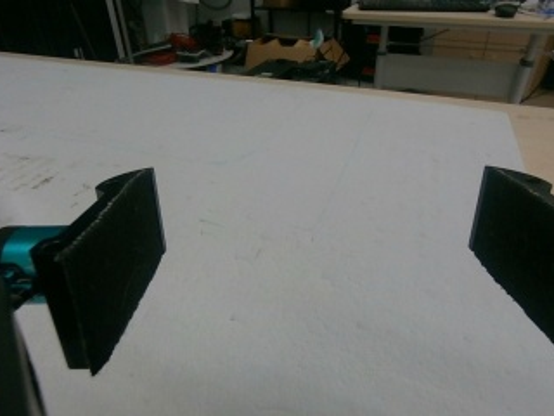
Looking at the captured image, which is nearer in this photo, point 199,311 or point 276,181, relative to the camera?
point 199,311

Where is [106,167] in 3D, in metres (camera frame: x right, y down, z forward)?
(-0.125, -0.030, 0.278)

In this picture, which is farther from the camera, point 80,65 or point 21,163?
point 80,65

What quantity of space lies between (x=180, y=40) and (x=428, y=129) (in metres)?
2.399

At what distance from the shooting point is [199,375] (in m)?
0.141

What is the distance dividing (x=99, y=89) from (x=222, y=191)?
0.949 ft

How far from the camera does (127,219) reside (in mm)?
85

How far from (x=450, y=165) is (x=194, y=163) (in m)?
0.189

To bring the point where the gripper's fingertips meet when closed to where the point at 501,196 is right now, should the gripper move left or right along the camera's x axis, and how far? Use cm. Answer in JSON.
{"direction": "right", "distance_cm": 4.3}

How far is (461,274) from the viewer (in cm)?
18.1

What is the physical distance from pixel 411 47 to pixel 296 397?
279.6 centimetres

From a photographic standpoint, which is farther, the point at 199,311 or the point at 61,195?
the point at 61,195

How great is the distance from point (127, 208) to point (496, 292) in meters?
0.165

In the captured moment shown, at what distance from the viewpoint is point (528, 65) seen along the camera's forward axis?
4.794 feet

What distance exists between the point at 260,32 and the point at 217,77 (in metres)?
2.954

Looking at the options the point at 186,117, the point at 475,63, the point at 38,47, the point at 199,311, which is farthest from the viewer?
the point at 38,47

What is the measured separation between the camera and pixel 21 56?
593 millimetres

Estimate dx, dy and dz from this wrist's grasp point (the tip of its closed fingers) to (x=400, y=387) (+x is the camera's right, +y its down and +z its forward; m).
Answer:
(0.033, 0.059, 0.023)

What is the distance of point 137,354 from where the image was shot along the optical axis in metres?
0.149

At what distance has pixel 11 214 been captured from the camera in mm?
230

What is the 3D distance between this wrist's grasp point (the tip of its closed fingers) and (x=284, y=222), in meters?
0.107

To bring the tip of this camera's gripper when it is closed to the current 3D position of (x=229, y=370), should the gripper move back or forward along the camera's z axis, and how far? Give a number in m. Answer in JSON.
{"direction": "forward", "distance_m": 0.030}

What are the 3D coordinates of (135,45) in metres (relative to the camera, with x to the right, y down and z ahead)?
(-0.879, -1.011, 2.359)

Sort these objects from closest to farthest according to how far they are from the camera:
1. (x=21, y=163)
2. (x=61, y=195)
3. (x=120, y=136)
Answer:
(x=61, y=195) < (x=21, y=163) < (x=120, y=136)

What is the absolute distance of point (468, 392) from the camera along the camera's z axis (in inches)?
5.22

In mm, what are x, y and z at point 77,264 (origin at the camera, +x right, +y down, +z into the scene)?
(-34, 10, 66)

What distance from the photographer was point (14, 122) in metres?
0.359
